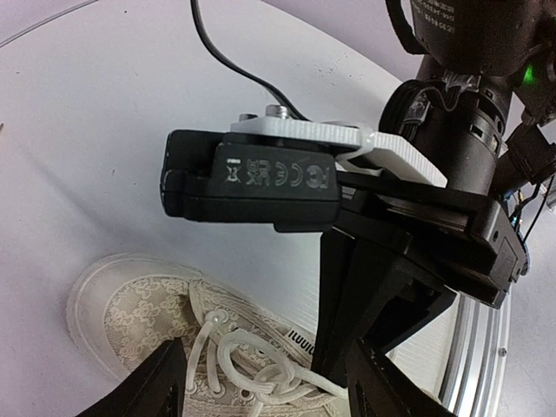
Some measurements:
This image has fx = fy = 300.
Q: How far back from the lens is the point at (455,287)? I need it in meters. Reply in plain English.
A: Roughly 0.112 metres.
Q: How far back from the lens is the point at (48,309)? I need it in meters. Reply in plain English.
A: Roughly 0.164 metres.
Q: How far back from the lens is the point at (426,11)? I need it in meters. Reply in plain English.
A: Roughly 0.086 metres.
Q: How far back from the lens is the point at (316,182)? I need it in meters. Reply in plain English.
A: Roughly 0.082 metres.
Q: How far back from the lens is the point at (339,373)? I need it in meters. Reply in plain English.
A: Roughly 0.118 metres.
